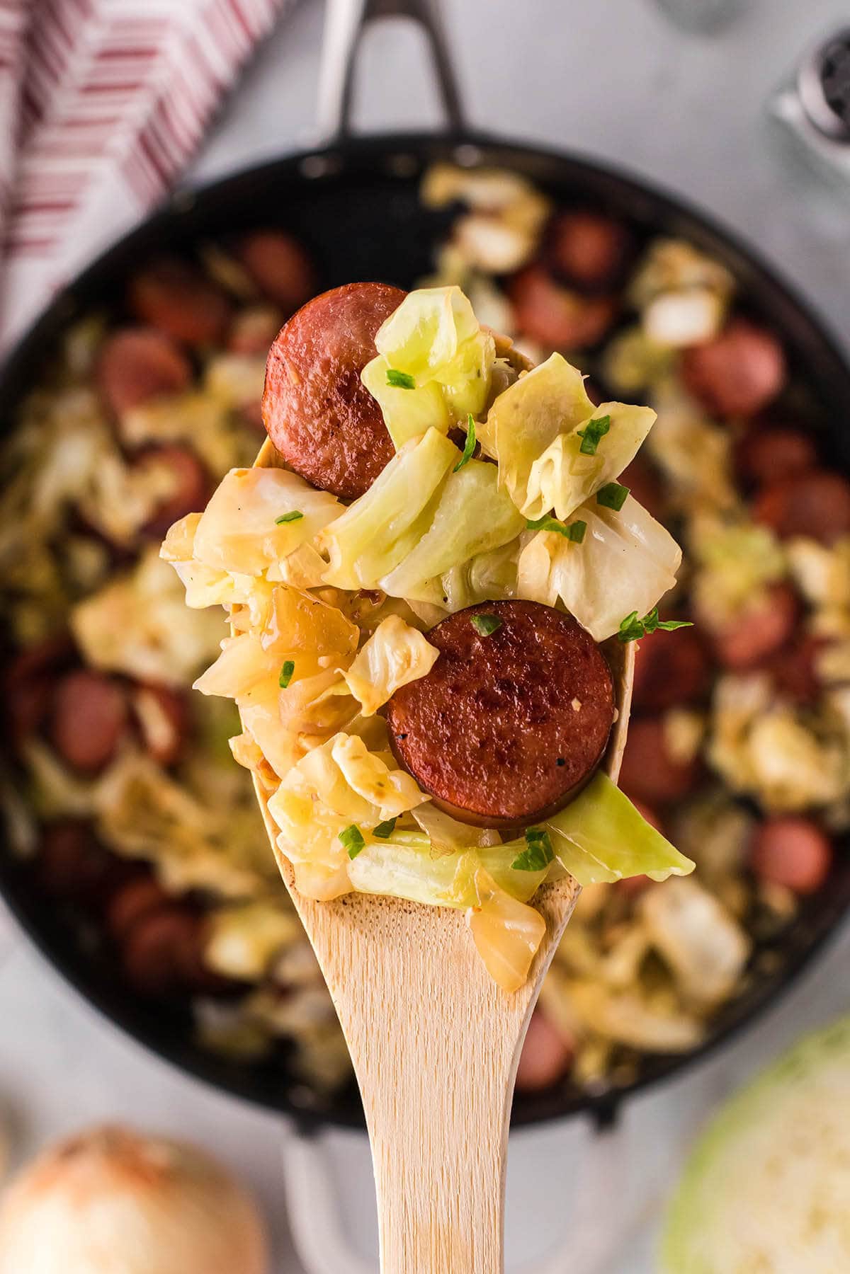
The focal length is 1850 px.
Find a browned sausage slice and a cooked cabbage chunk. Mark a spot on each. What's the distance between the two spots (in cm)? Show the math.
Browned sausage slice: at (506, 713), depth ≈ 28.6 cm
Cooked cabbage chunk: at (558, 439), depth ≈ 27.7 cm
Gap in the image plane ≈ 4.2 cm
Depth gap = 28.6 - 27.7 = 0.9 cm
Total distance = √(gap in the image plane² + depth gap²) = √(4.2² + 0.9²) = 4.3 cm
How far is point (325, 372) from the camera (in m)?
0.29
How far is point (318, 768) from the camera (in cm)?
28.7
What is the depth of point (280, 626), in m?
0.28
